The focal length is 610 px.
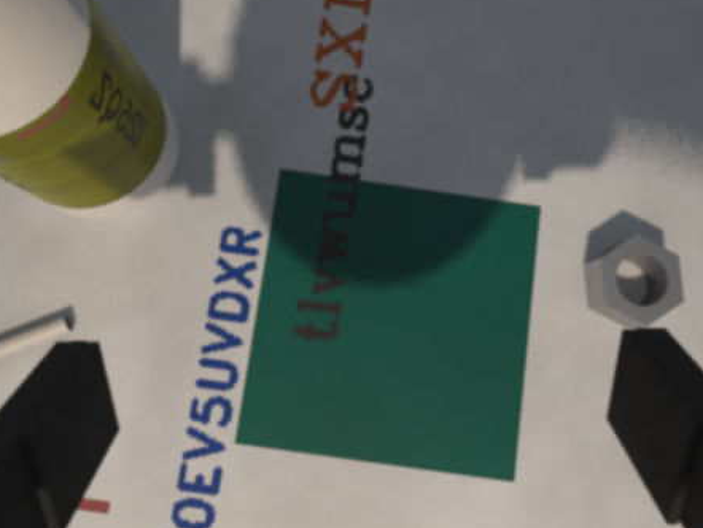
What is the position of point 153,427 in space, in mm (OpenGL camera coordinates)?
(-63, -52, -196)

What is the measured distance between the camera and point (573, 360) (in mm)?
202

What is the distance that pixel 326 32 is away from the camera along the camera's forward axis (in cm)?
21.7

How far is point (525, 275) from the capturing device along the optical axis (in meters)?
0.206

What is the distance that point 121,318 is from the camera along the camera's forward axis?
0.659ft

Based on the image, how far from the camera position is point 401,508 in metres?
0.194

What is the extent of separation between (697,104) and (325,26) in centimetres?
13.5

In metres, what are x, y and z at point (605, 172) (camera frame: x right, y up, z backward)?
(0.088, 0.032, -0.212)

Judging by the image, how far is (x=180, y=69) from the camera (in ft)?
0.703

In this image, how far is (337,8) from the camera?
0.219m

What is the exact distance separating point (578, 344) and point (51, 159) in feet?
0.544

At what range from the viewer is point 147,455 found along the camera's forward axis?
0.639 ft
